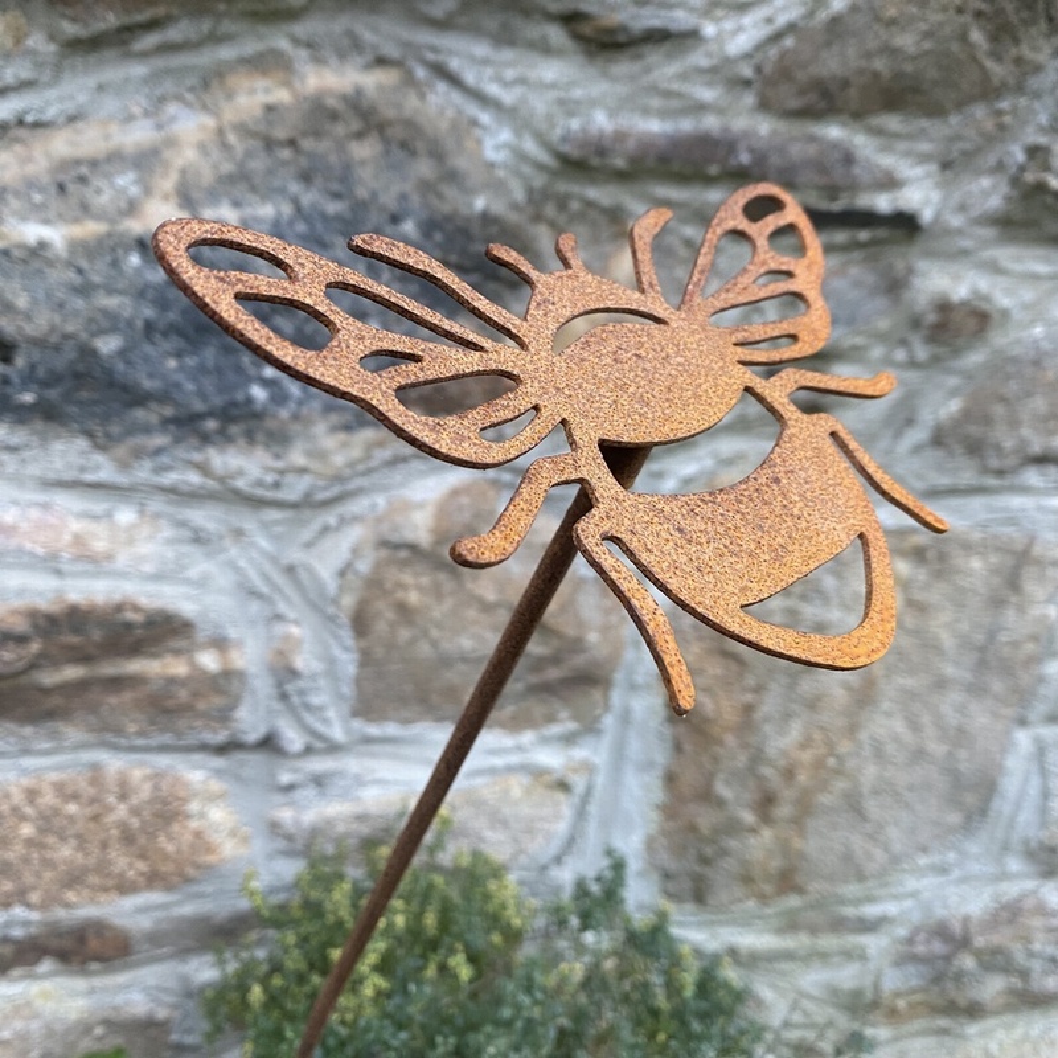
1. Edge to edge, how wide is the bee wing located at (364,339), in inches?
1.0
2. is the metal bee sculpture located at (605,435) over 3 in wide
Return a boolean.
true
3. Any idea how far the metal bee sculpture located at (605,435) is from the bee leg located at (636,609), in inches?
1.4
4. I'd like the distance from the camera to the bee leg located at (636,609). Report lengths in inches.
7.5
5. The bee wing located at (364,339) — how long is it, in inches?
2.7
